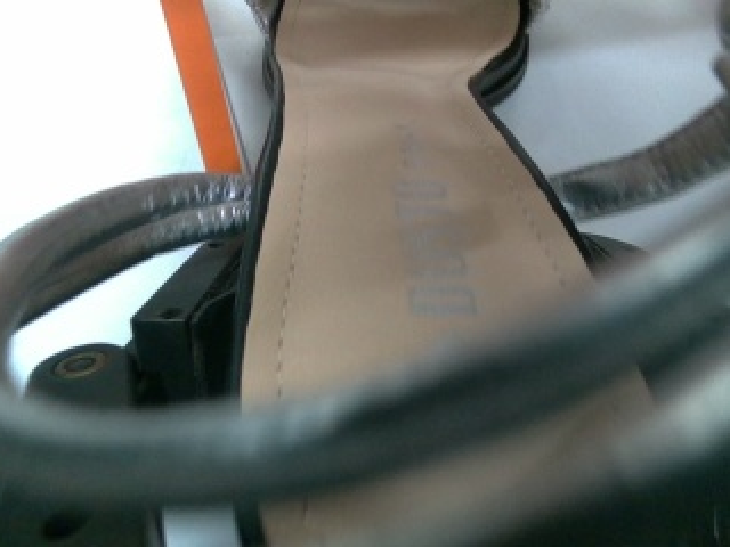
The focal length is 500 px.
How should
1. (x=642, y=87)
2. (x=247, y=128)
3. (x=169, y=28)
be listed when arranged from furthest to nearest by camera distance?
1. (x=642, y=87)
2. (x=247, y=128)
3. (x=169, y=28)

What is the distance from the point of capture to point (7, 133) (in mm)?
153

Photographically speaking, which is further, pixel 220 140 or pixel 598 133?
pixel 598 133

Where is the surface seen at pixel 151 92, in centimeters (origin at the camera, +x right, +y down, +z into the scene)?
(-7.0, -6.0, 16.6)

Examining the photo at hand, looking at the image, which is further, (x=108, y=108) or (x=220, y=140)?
(x=108, y=108)

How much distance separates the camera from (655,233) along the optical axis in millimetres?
139

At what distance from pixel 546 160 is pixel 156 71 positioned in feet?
0.439

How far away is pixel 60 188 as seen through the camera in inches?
5.68

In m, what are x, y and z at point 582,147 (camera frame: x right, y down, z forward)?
(0.072, -0.042, 0.160)

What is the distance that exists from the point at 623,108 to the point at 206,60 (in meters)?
0.145

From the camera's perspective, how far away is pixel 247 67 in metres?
0.165

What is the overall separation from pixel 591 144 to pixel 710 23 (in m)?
0.101

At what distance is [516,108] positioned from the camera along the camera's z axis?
6.55 inches

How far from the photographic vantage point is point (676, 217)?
142 millimetres

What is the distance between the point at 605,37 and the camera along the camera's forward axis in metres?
0.190

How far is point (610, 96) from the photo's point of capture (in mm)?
172

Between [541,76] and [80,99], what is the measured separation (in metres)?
0.156
